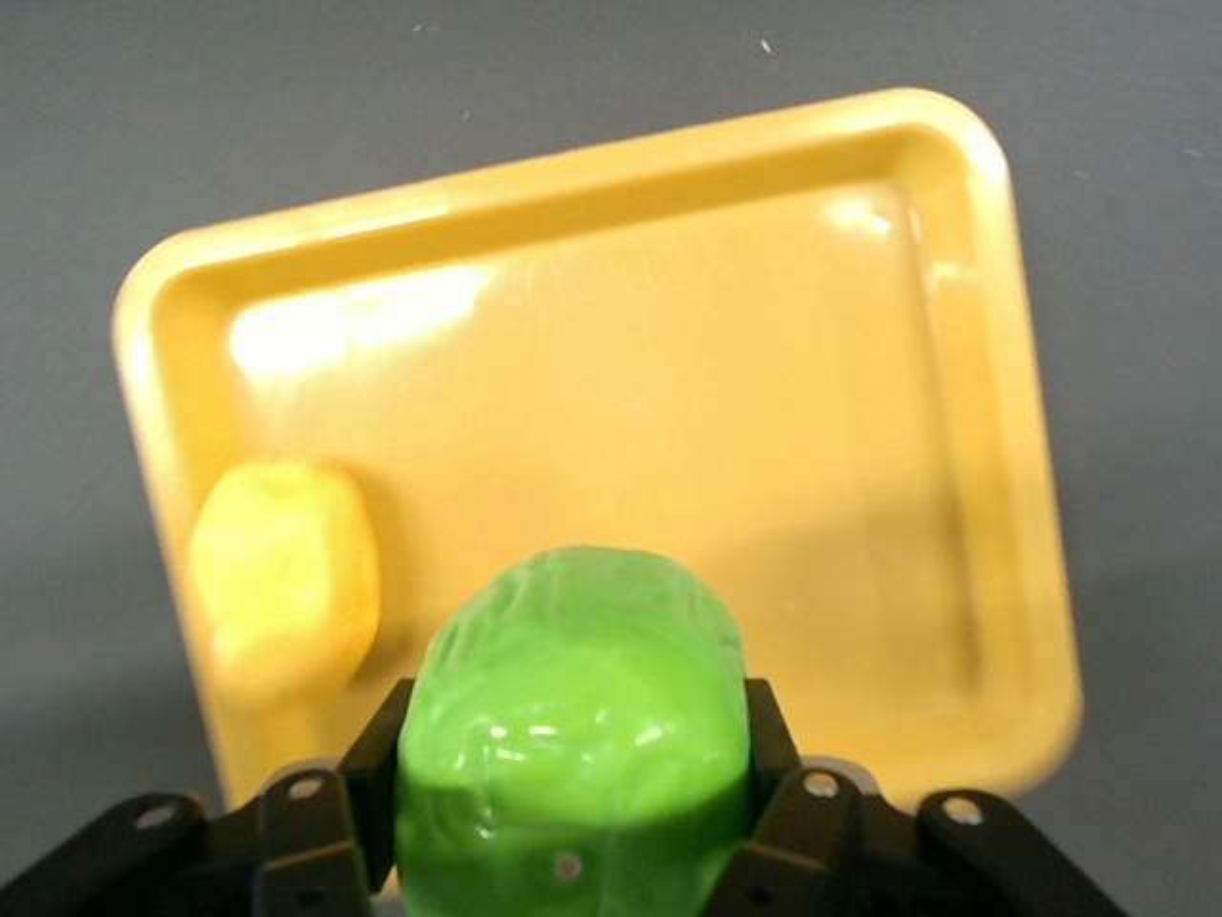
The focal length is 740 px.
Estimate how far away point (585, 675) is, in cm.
13.0
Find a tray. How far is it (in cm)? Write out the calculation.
Location: (993, 344)
Endpoints: (165, 556), (1043, 427)
Size in pixels = sqrt((1043 - 165)^2 + (556 - 427)^2) = 887 px
Real size ≈ 34.1 cm
Distance from the camera = focal length * real size / size in pixels = 740 * 34.1 / 887 = 28.4 cm
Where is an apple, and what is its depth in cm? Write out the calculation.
Location: (569, 736)
Endpoints: (401, 732), (749, 732)
Size in pixels = 749 - 401 = 348 px
Real size ≈ 6.2 cm
Distance from the camera = focal length * real size / size in pixels = 740 * 6.2 / 348 = 13.2 cm
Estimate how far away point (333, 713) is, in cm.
31.9
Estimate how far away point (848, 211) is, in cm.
29.7
